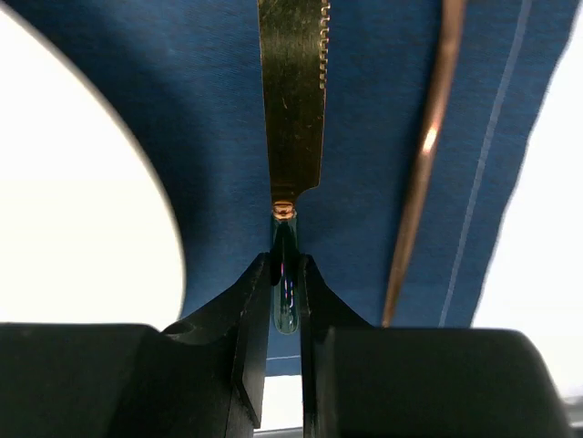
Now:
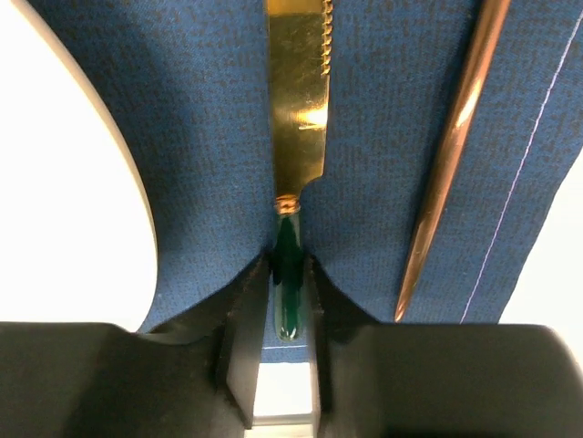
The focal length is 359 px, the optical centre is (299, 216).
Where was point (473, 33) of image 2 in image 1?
[432, 76]
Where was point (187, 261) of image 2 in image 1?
[197, 276]
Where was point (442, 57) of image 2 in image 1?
[410, 95]
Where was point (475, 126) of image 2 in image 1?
[441, 148]
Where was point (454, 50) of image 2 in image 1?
[419, 89]
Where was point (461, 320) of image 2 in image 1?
[444, 320]
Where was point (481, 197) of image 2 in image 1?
[451, 207]
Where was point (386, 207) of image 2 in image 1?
[372, 219]
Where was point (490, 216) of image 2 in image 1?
[461, 223]
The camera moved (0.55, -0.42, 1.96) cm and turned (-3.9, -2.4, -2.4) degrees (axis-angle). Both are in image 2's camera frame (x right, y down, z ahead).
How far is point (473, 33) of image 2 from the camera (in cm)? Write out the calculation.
Same point in image 1: (432, 76)
Lens distortion: small
Without the rotation = (432, 76) rotated by (3.9, 2.4, 2.4) degrees = (460, 51)
Parallax in y = 51 - 33 = 18 px
Pixels from centre = 51 - 216 = -165 px
Depth = (focal length · move down - pixels from centre · move ahead) / parallax = (359 · (-0.42) - (-165) · 1.96) / 18 = (-150.78 - (-323.4)) / 18 = 172.62 / 18 = 9.6 cm
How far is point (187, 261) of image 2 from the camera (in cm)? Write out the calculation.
Same point in image 1: (197, 276)
Lens distortion: small
Without the rotation = (197, 276) rotated by (3.9, 2.4, 2.4) degrees = (212, 247)
Parallax in x = 212 - 187 = 25 px
Pixels from centre = 212 - 299 = -87 px
Depth = (focal length · move right - pixels from centre · move ahead) / parallax = (359 · 0.55 - (-87) · 1.96) / 25 = (197.45 - (-170.52)) / 25 = 367.97 / 25 = 14.7 cm
